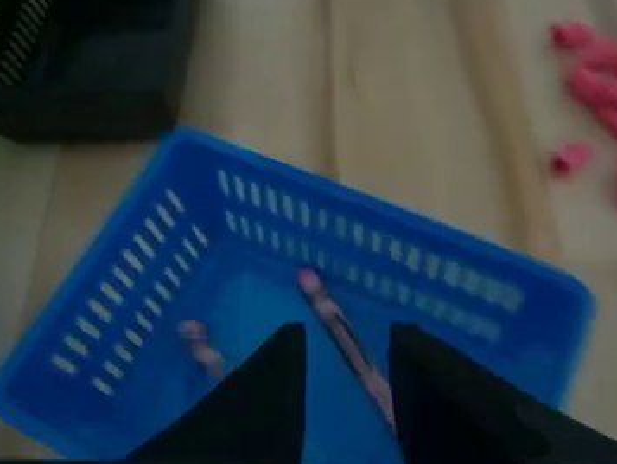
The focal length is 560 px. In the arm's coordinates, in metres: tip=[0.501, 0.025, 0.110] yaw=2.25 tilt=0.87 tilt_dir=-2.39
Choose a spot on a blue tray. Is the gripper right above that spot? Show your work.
Blue tray: pixel (228, 219)
Going straight down, the gripper lands at: (353, 444)
Offset right in the picture ~ -0.048 m
Offset up in the picture ~ 0.087 m
Picture right, in the arm's axes = (cos(yaw), sin(yaw)) = (cos(2.25), sin(2.25)) = (-0.628, 0.778)
Picture up, in the arm's axes = (-sin(yaw), cos(yaw)) = (-0.778, -0.628)
Move = offset right * picture right + offset up * picture up = -0.048 * (-0.628, 0.778) + 0.087 * (-0.778, -0.628) = (-0.038, -0.092) m
Goal = tip + move = (0.501, 0.025) + (-0.038, -0.092) = (0.463, -0.067) m
Length of the move = sqrt((-0.038)**2 + (-0.092)**2) = 0.100 m
Lined up (within 0.02 m)? 0.100 >= 0.02, so no
